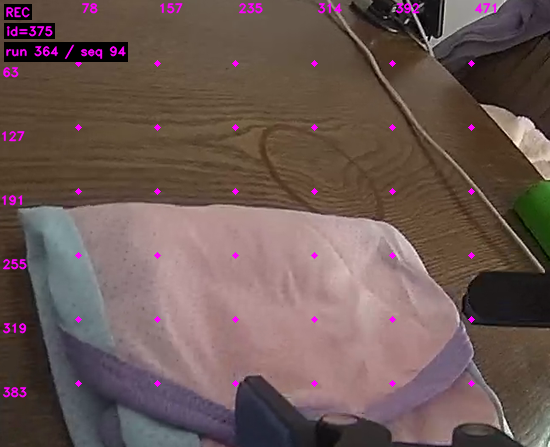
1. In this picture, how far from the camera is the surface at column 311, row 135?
36.7 centimeters
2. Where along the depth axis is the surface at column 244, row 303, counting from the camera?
19.9 centimeters
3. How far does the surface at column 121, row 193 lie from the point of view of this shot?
24.3 centimeters
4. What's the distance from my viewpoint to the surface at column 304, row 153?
34.5 centimeters
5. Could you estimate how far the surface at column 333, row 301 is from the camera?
22.0 centimeters
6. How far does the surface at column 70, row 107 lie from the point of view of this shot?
26.7 centimeters
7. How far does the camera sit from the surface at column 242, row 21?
44.7 centimeters
